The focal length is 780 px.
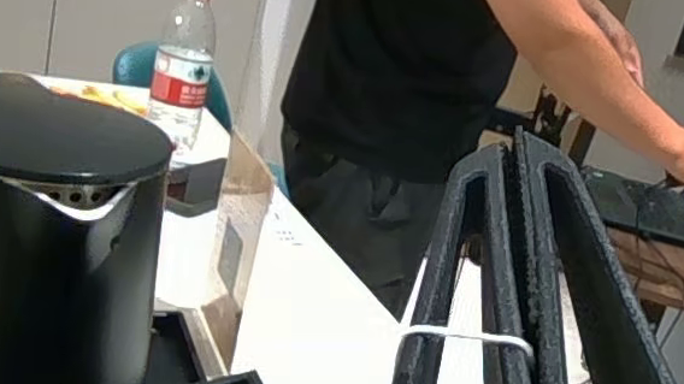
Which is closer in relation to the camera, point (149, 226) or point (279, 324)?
point (149, 226)

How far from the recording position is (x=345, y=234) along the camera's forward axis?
1060mm

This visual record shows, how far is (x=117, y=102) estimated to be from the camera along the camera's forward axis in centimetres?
108.4

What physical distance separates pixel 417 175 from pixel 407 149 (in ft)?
0.126

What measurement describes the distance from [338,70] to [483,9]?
0.207m

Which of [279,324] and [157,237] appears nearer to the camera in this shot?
[157,237]

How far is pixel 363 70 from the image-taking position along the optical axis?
1.017 m

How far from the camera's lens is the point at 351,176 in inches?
41.07

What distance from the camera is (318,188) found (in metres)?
1.069

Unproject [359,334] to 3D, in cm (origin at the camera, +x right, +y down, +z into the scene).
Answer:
(1.6, 11.8, 65.1)

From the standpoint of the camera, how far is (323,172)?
1.063 metres

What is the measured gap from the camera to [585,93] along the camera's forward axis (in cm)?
86.8

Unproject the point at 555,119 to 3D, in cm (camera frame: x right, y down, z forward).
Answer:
(39.7, -13.6, 140.0)

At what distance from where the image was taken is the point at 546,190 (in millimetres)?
106

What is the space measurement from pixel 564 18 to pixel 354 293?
0.394m

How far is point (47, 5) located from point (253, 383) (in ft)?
5.808

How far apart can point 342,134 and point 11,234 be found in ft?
2.292

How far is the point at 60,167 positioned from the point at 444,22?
685 mm

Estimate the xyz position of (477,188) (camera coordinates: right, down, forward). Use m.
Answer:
(0.019, -0.001, 0.110)

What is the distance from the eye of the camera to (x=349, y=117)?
1034 mm
